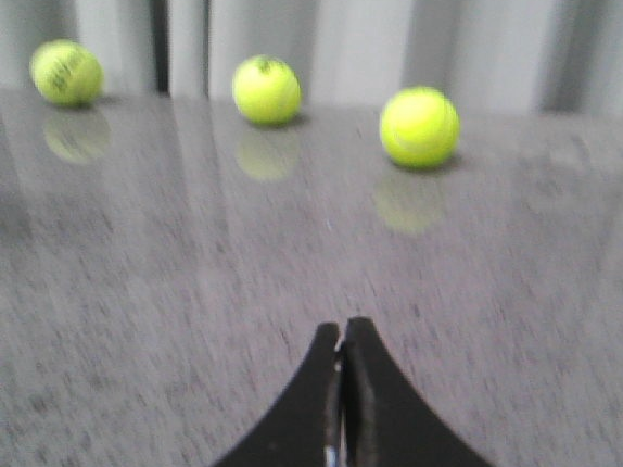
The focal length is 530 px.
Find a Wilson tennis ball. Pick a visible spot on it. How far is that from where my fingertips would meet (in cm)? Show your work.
Where the fingertips would meet: pixel (357, 361), depth ≈ 11.7 cm
Wilson tennis ball: pixel (420, 124), depth ≈ 42.8 cm
Ahead = object depth - fingertip depth = 42.8 - 11.7 = 31.1 cm
Right of the fingertips ≈ 5.9 cm
Down from the fingertips ≈ -10.4 cm
Distance = √(ahead² + right² + down²) = √(31.1² + 5.9² + (-10.4)²) = 33.3 cm
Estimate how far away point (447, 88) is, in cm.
65.2
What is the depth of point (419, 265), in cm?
31.3
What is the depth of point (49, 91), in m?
0.549
